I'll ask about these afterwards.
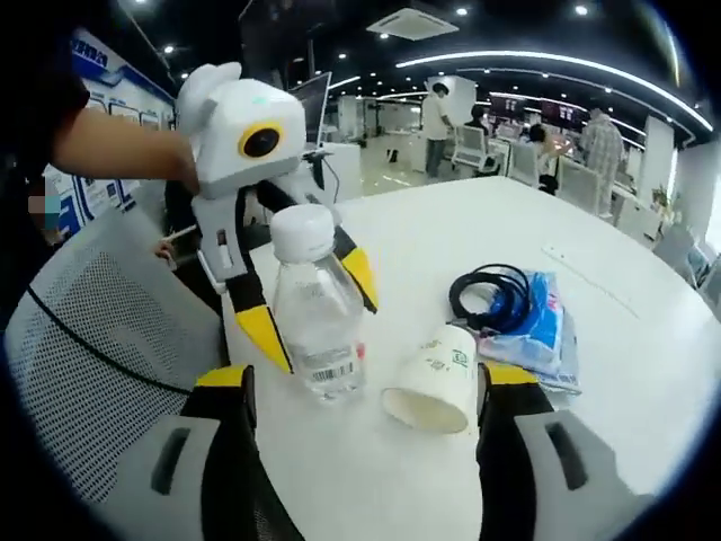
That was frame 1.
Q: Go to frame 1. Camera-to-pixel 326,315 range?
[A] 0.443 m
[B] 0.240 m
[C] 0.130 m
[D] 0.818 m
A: C
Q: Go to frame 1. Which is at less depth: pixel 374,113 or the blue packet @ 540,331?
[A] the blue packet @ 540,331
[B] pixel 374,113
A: A
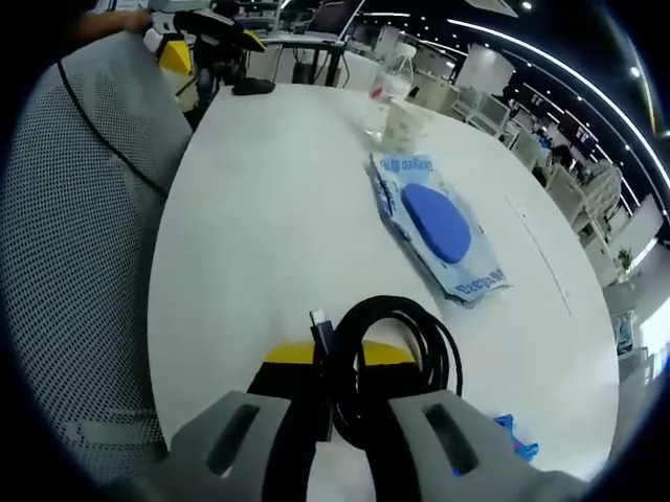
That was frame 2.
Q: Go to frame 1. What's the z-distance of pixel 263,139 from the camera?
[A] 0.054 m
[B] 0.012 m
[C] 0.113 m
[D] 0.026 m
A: C
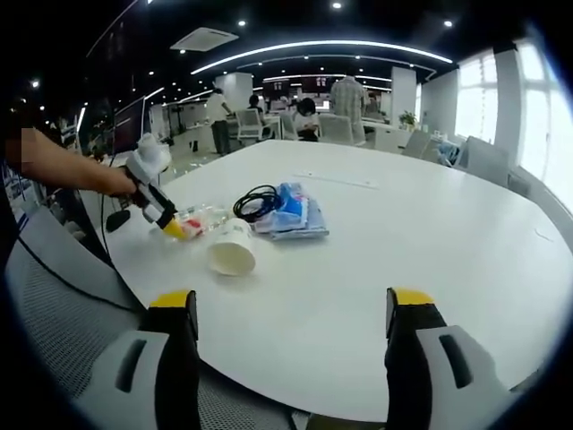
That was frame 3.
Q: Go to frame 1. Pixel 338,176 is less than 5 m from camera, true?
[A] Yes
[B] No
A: A
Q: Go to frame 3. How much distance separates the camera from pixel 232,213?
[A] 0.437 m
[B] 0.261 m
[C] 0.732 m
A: A
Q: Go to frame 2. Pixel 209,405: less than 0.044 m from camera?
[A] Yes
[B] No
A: B
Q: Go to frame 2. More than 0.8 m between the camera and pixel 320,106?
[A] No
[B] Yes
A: A
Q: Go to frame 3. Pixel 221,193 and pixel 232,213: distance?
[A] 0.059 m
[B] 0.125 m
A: B
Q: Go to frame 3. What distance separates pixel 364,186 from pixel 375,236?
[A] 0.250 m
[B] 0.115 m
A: A
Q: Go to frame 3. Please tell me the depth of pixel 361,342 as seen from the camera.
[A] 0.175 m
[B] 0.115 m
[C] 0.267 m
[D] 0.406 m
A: A
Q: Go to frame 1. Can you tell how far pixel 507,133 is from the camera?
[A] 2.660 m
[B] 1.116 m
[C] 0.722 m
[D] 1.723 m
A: A
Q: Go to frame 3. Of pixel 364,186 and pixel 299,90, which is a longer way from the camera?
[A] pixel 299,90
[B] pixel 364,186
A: A
